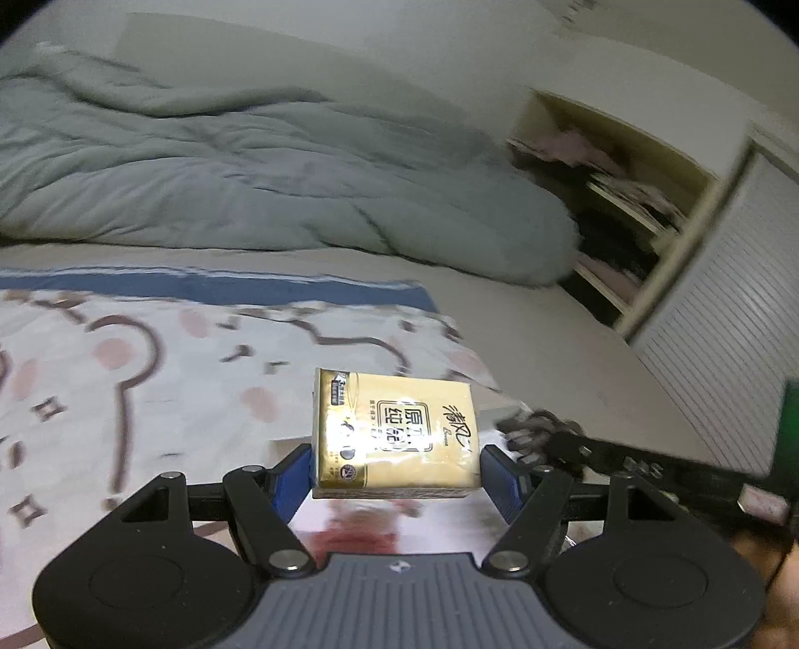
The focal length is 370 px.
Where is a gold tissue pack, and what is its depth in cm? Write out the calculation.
Pixel: (395, 432)
Edge pixels: (312, 433), (478, 436)
Size in the image = sqrt((478 - 312)^2 + (436 - 433)^2) = 166 px
True size ≈ 6.6 cm
Depth = focal length * true size / size in the image = 370 * 6.6 / 166 = 14.7 cm
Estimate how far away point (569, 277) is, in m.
1.106
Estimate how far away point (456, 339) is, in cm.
57.7
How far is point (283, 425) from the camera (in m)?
0.344
